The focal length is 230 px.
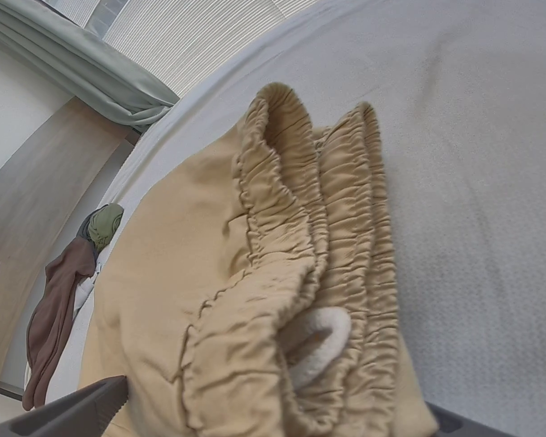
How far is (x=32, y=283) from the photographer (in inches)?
22.21

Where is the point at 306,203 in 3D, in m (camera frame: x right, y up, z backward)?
(0.014, 0.006, -0.095)

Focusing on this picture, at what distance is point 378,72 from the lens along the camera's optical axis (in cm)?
17.2

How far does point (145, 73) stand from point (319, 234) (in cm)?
139.2

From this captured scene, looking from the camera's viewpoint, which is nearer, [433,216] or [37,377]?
[433,216]

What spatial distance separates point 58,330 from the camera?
0.284m

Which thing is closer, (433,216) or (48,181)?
(433,216)

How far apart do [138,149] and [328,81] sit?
990 millimetres

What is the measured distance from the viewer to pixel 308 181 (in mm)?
101

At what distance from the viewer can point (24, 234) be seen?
59.7 centimetres

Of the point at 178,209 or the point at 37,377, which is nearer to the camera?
the point at 178,209

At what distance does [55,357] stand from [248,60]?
2.542ft

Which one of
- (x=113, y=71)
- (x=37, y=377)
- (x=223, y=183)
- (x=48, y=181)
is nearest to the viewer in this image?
(x=223, y=183)

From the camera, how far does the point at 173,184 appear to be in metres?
0.184

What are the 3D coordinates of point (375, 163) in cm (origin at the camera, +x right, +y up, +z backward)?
(4.6, 2.5, -10.4)

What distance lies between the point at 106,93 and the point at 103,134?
22.2 cm

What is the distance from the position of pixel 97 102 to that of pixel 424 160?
4.739 feet

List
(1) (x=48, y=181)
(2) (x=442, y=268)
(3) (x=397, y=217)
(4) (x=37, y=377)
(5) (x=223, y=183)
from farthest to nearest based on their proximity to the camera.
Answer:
(1) (x=48, y=181)
(4) (x=37, y=377)
(5) (x=223, y=183)
(3) (x=397, y=217)
(2) (x=442, y=268)

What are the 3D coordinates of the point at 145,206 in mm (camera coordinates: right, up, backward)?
(-117, 14, -197)

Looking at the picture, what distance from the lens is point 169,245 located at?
0.511 feet

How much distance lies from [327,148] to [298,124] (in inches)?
0.66

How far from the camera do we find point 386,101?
0.144 m

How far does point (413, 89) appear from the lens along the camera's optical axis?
13.6cm
